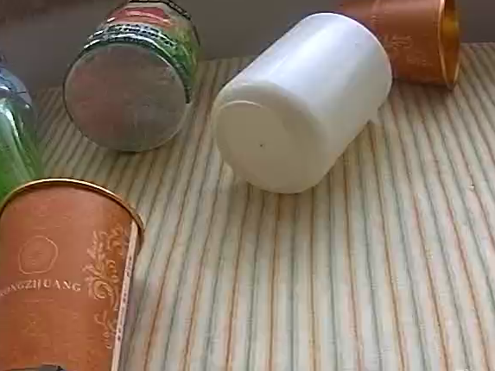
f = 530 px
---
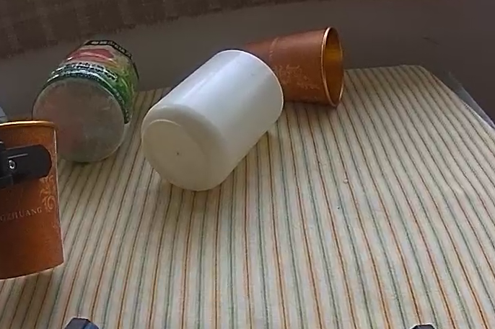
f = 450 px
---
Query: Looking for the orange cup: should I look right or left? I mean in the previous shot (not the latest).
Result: left
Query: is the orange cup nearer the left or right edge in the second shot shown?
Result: left
